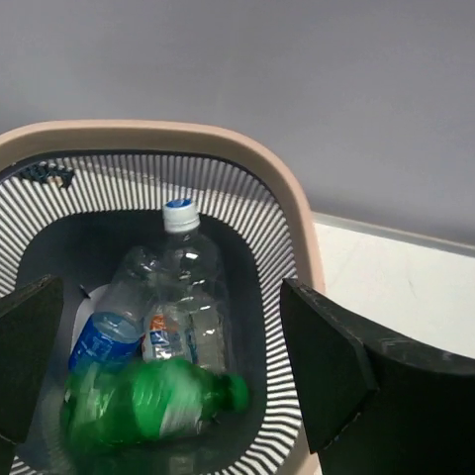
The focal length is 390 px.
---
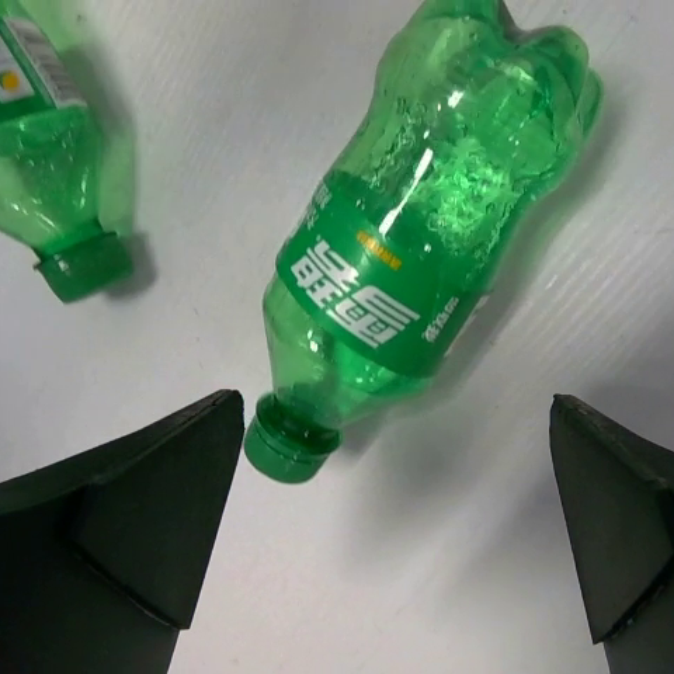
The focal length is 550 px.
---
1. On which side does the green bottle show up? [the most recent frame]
Right
